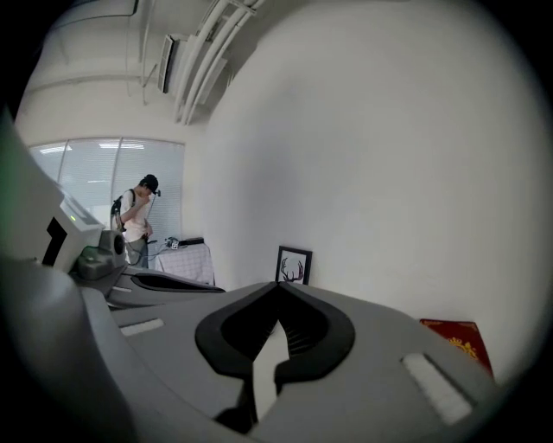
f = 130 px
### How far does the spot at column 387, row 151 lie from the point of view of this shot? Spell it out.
Ten inches

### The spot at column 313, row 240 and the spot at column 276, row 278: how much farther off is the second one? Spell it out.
Three inches

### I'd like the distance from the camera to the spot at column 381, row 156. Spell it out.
Eleven inches

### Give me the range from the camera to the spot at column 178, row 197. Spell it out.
Seventy inches

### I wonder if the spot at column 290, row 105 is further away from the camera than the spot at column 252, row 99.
No

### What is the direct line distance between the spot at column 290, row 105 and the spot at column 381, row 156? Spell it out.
Eighteen inches

